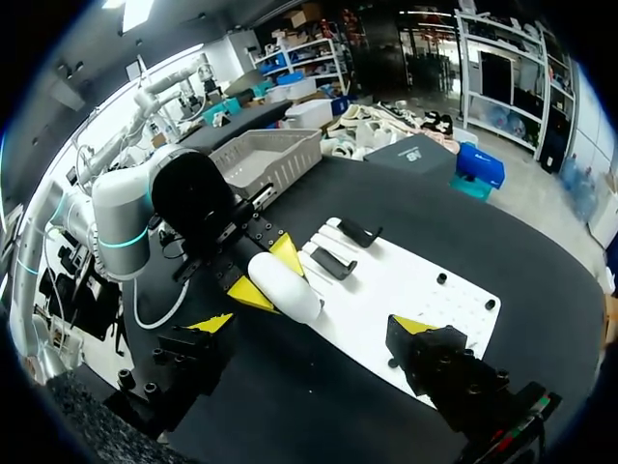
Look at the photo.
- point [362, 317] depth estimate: 22.7 cm
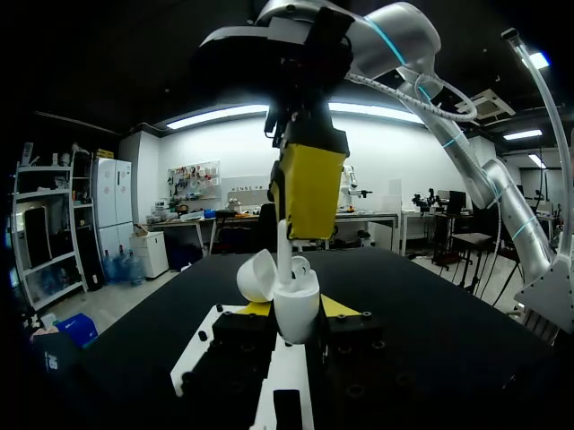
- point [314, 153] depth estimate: 7.1 cm
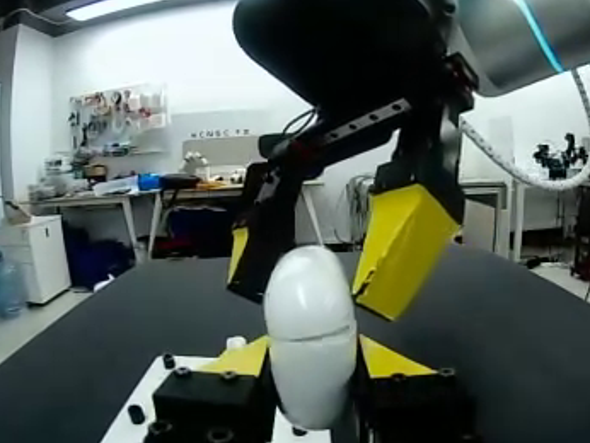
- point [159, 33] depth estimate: 295.0 cm
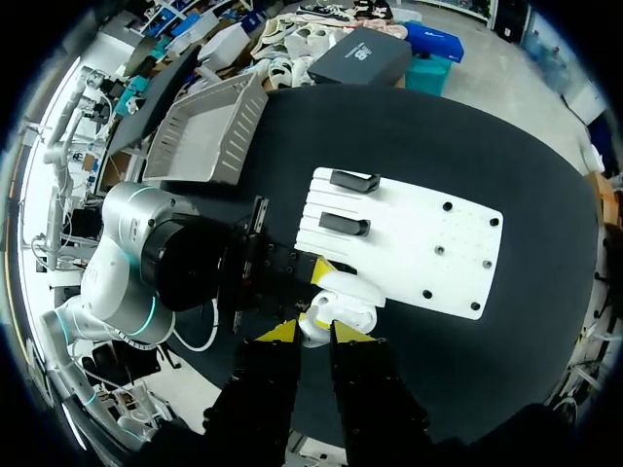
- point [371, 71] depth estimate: 41.2 cm
